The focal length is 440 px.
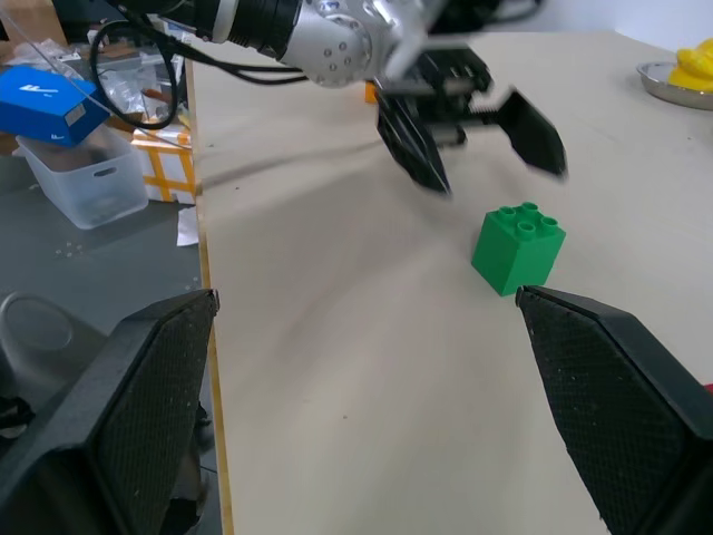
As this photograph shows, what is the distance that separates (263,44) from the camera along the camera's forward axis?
30.5cm

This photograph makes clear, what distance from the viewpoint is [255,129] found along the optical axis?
400 mm

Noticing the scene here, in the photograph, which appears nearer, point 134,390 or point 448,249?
point 134,390

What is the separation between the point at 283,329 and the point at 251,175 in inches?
6.24

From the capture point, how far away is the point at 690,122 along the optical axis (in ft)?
1.577

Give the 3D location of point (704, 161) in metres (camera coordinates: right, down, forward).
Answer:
(0.330, -0.096, 0.403)

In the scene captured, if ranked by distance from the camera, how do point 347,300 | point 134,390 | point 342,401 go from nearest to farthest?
1. point 134,390
2. point 342,401
3. point 347,300

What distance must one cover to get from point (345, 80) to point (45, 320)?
32.4cm

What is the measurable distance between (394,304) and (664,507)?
0.600 ft

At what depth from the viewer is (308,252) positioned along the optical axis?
0.889ft

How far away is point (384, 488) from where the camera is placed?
165 millimetres

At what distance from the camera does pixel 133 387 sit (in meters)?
0.062

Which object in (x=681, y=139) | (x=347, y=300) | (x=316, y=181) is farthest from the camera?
(x=681, y=139)

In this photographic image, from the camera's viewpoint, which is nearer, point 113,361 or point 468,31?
point 113,361

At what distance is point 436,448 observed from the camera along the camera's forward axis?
17.8 cm

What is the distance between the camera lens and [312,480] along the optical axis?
167 mm

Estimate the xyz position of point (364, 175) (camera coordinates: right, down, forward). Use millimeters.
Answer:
(12, -70, 347)

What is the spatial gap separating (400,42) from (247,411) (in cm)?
24.2

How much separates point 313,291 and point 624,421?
0.621 feet

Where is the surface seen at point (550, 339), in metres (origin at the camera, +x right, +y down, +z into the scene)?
(0.041, 0.015, 0.089)

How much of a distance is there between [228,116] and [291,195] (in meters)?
0.154

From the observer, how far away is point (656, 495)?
0.060 m
